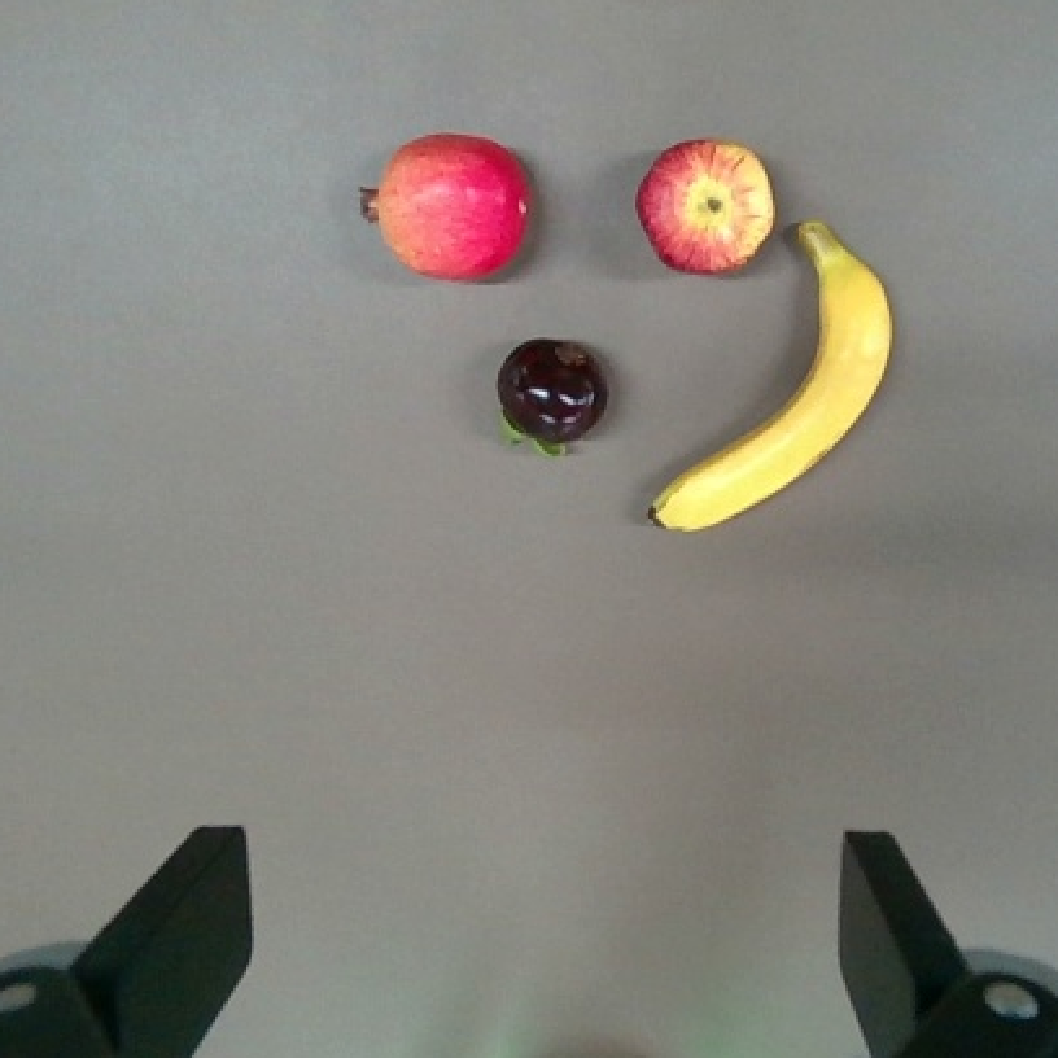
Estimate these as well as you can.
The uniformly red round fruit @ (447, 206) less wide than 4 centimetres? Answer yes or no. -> no
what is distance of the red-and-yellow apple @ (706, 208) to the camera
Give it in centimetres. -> 50.6 centimetres
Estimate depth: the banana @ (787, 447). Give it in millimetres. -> 561 millimetres
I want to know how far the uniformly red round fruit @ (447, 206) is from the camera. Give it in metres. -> 0.506 metres
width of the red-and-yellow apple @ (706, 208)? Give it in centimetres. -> 6.9 centimetres
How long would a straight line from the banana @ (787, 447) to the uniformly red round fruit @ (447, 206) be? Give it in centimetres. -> 22.3 centimetres
